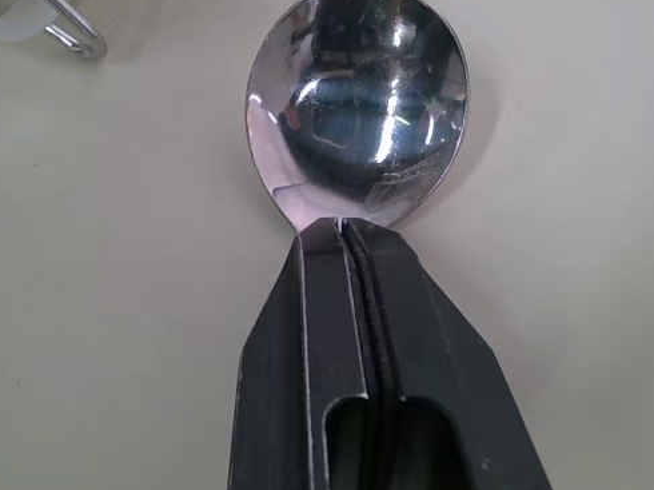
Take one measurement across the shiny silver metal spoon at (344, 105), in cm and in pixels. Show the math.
Physical size ≈ 4.5 cm
Opposite edges: (247, 110), (468, 100)
Apparent size = sqrt((468 - 247)^2 + (110 - 100)^2) = 221 px
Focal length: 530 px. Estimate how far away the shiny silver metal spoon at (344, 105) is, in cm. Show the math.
Depth = focal length * physical size / apparent size = 530 * 4.5 / 221 = 10.8 cm
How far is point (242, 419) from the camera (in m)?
0.057
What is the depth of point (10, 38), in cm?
12.1
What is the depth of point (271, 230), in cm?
10.9
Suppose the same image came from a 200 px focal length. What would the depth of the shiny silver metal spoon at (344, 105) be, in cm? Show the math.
Depth = focal length * physical size / apparent size = 200 * 4.5 / 221 = 4.1 cm
